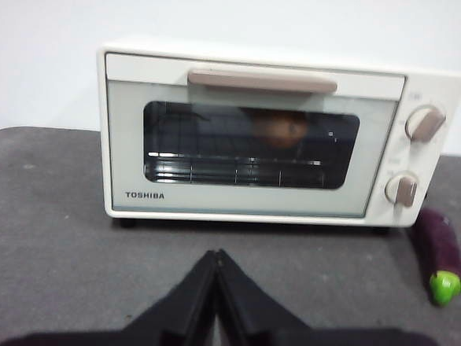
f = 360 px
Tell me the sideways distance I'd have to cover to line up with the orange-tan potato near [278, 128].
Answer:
About 6.4 cm right.
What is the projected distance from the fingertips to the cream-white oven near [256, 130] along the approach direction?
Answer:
I'd say 25.9 cm.
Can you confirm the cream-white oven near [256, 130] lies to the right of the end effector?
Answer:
Yep
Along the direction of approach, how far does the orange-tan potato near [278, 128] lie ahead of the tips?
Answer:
About 26.0 cm along the axis.
